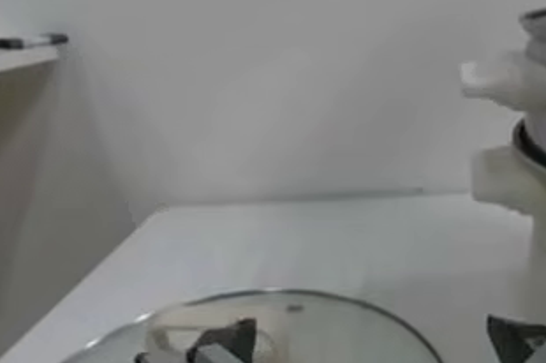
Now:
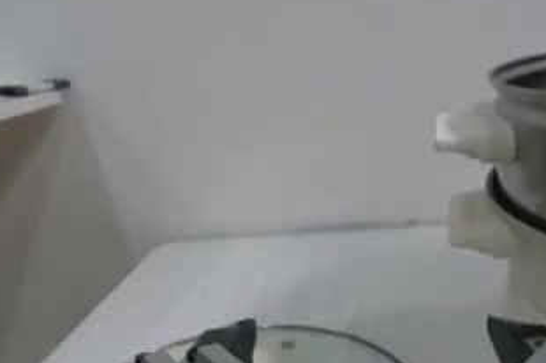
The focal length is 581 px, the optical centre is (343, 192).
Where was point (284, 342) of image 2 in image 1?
[291, 306]
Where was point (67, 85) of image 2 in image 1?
[65, 40]
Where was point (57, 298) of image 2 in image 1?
[54, 263]
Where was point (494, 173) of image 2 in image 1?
[521, 128]
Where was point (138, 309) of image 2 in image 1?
[137, 271]
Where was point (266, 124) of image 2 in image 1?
[272, 84]
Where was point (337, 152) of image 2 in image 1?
[345, 115]
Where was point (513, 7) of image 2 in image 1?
out of view
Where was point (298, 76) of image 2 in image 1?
[306, 34]
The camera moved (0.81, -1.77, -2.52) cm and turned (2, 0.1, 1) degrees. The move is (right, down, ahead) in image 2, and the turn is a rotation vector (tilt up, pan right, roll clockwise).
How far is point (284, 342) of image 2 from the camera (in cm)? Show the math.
Same point in image 1: (291, 306)
Lens distortion: small
With the camera's turn undone = (291, 306) rotated by (-2, -0.1, -1) degrees = (292, 328)
Shift in y = 328 - 342 = -14 px
Pixels from centre = 328 - 192 = 136 px
Depth = (focal length * move down - pixels from centre * move ahead) / shift = (581 * (-1.77) - 136 * (-2.52)) / (-14) = (-1028.37 - (-342.72)) / (-14) = -685.65 / (-14) = 49.0 cm
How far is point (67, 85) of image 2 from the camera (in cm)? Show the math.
Same point in image 1: (65, 40)
Lens distortion: small
With the camera's turn undone = (65, 40) rotated by (-2, -0.1, -1) degrees = (64, 66)
Shift in y = 66 - 85 = -19 px
Pixels from centre = 66 - 192 = -126 px
Depth = (focal length * move down - pixels from centre * move ahead) / shift = (581 * (-1.77) - (-126) * (-2.52)) / (-19) = (-1028.37 - 317.52) / (-19) = -1345.89 / (-19) = 70.8 cm
